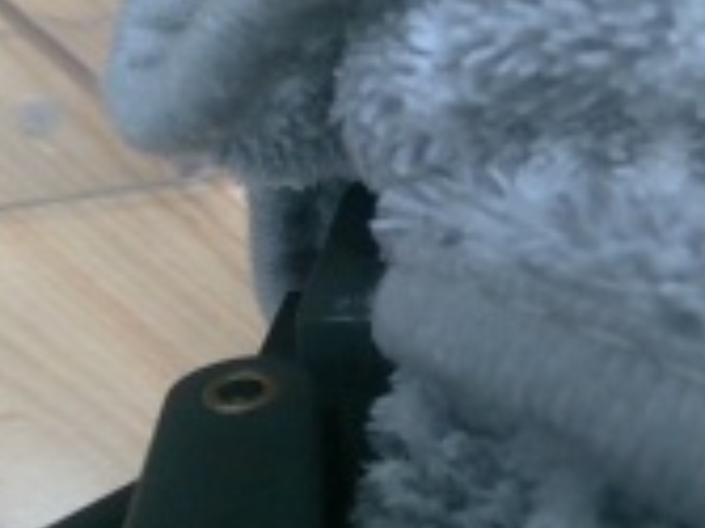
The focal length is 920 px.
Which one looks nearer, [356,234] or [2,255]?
[356,234]

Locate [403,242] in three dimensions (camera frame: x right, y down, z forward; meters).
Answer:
(0.004, -0.002, 0.071)

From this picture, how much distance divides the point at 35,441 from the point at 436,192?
152mm

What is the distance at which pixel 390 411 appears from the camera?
0.248 feet

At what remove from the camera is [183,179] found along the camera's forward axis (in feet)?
0.68

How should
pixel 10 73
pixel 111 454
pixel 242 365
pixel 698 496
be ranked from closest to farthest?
pixel 698 496
pixel 242 365
pixel 111 454
pixel 10 73

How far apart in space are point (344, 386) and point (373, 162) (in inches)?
0.80

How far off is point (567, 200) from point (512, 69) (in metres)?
0.01

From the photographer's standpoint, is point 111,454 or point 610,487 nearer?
point 610,487

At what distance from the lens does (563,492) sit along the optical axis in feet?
0.21

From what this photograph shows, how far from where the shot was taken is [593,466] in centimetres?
6.3

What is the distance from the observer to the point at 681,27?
2.36 inches

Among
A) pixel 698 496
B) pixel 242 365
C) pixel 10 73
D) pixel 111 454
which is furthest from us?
pixel 10 73

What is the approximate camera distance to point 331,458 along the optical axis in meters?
0.07

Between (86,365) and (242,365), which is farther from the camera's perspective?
(86,365)

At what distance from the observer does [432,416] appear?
7.2 centimetres

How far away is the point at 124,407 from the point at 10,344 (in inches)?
1.19

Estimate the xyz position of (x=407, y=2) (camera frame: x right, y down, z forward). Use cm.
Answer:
(0.4, -2.0, 7.1)

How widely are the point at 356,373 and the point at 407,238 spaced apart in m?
0.02

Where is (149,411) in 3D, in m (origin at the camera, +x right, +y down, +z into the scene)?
(-0.039, 0.029, 0.194)

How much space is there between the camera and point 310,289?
85 millimetres

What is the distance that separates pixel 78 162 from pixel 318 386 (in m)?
0.15

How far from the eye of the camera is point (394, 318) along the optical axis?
0.237ft
